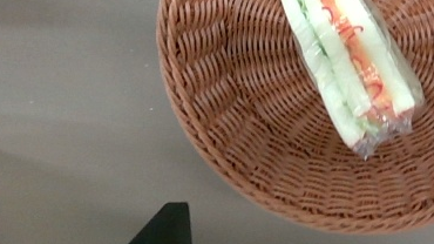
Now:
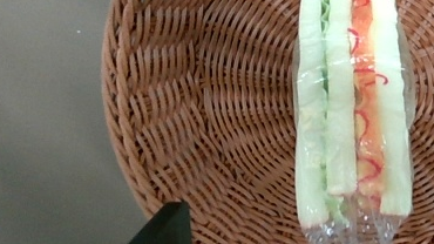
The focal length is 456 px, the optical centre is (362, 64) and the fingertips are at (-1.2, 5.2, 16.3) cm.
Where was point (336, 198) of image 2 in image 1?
[362, 118]
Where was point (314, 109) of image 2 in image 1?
[323, 70]
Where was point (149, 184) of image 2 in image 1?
[227, 162]
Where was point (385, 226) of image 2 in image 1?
[403, 124]
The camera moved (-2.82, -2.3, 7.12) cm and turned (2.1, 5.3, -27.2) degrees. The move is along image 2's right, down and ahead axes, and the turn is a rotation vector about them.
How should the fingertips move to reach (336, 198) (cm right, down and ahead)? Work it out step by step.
Same point in image 1: (362, 118)
Lens distortion: small
Without the rotation = (362, 118) rotated by (-2.1, -5.3, 27.2) degrees = (292, 119)
Shift in y = 119 - 198 = -79 px
Pixels from centre = 119 - 64 = 55 px
Depth = (focal length × move down - pixels from centre × move ahead) / shift = (456 × (-2.3) - 55 × 7.12) / (-79) = (-1048.8 - 391.6) / (-79) = -1440.4 / (-79) = 18.2 cm
Right of the camera = (x - centre x) × depth / focal length = (336 - 362) × 18.2 / 456 = -1.0 cm
Down from the camera = (y - centre y) × depth / focal length = (198 - 64) × 18.2 / 456 = 5.3 cm
Offset = (right, down, depth) - fingertips = (-1.0, 5.3, 18.2) - (-1.2, 5.2, 16.3) = (0.2, 0.1, 1.9) cm
If I closed now, would that point be between the fingertips? no
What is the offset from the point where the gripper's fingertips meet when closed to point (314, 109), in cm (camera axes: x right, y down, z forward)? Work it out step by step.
Same point in image 1: (323, 70)
Lens distortion: small
Without the rotation = (323, 70) rotated by (-2.1, -5.3, 27.2) degrees = (279, 58)
Shift in y = 58 - 109 = -51 px
Pixels from centre = 58 - 64 = -6 px
Depth = (focal length × move down - pixels from centre × move ahead) / shift = (456 × (-2.3) - (-6) × 7.12) / (-51) = (-1048.8 - (-42.72)) / (-51) = -1006.08 / (-51) = 19.7 cm
Right of the camera = (x - centre x) × depth / focal length = (314 - 362) × 19.7 / 456 = -2.1 cm
Down from the camera = (y - centre y) × depth / focal length = (109 - 64) × 19.7 / 456 = 1.9 cm
Offset = (right, down, depth) - fingertips = (-2.1, 1.9, 19.7) - (-1.2, 5.2, 16.3) = (-0.9, -3.3, 3.4) cm
If I closed now, would that point be between the fingertips? no
